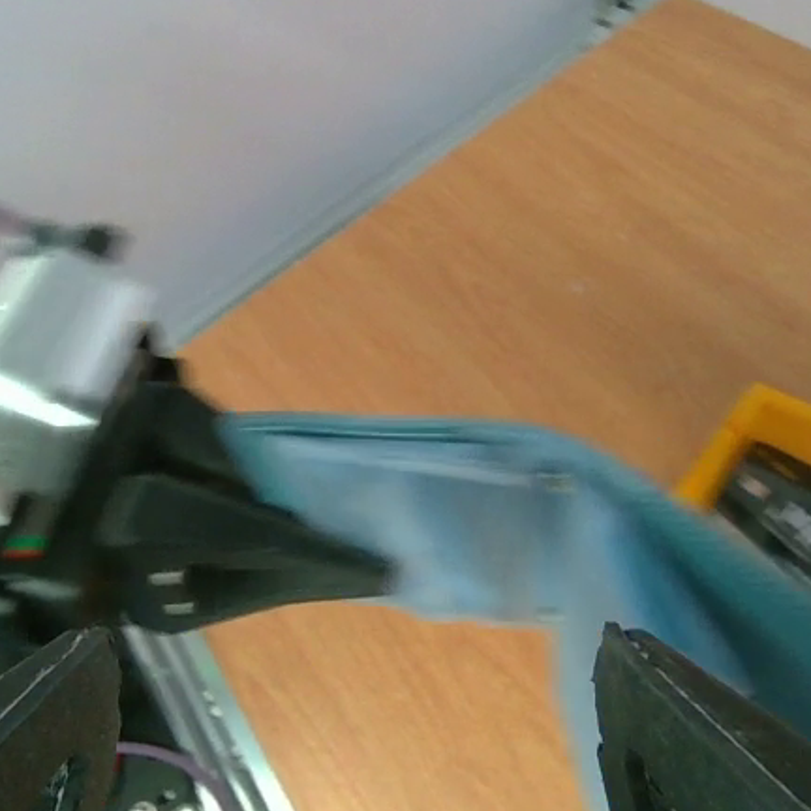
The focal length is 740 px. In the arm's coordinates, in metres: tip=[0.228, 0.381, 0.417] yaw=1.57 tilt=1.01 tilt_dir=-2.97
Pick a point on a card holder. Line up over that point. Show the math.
Card holder: at (507, 526)
Where the gripper would land: (542, 806)
Error right in the picture ~ 0.017 m (measured parallel to the ground, though from here the point appears left of the landing spot)
Error up in the picture ~ 0.044 m
Picture right, in the arm's axes = (cos(yaw), sin(yaw)) = (cos(1.57), sin(1.57)) = (0.001, 1.000)
Picture up, in the arm's axes = (-sin(yaw), cos(yaw)) = (-1.000, 0.001)
Move = error right * picture right + error up * picture up = 0.017 * (0.001, 1.000) + 0.044 * (-1.000, 0.001) = (-0.044, 0.017) m
Target = tip + move = (0.228, 0.381) + (-0.044, 0.017) = (0.184, 0.398) m
Length of the move = sqrt((-0.044)**2 + 0.017**2) = 0.047 m
Already lined up (within 0.02 m)? 0.047 >= 0.02, so no
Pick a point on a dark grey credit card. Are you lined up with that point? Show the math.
Dark grey credit card: at (798, 505)
Where the gripper would land: (542, 806)
Error right in the picture ~ 0.169 m
Error up in the picture ~ 0.152 m
Picture right, in the arm's axes = (cos(yaw), sin(yaw)) = (cos(1.57), sin(1.57)) = (0.001, 1.000)
Picture up, in the arm's axes = (-sin(yaw), cos(yaw)) = (-1.000, 0.001)
Move = error right * picture right + error up * picture up = 0.169 * (0.001, 1.000) + 0.152 * (-1.000, 0.001) = (-0.152, 0.169) m
Target = tip + move = (0.228, 0.381) + (-0.152, 0.169) = (0.076, 0.550) m
Length of the move = sqrt((-0.152)**2 + 0.169**2) = 0.227 m
Lined up (within 0.02 m)? 0.227 >= 0.02, so no
